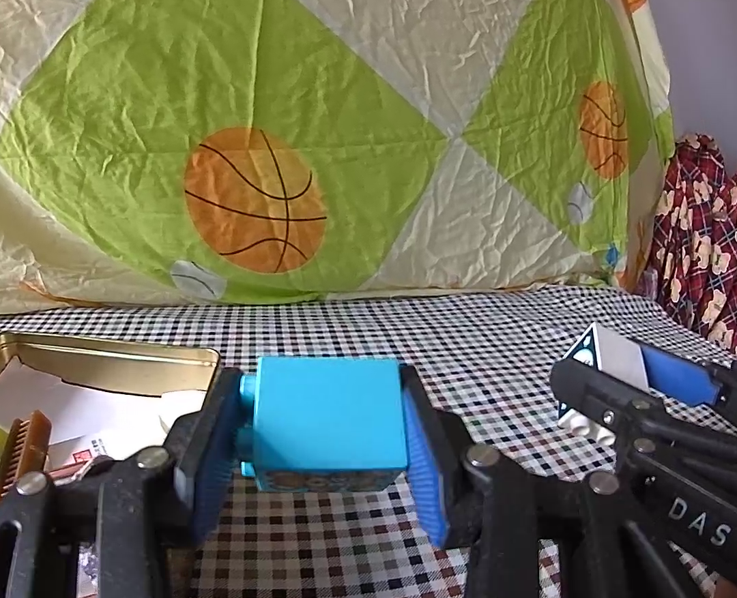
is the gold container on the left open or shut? it's open, with things visible inside.
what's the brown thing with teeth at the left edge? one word comb
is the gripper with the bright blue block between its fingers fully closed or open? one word open
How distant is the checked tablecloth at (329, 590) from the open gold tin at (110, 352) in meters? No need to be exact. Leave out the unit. 0.22
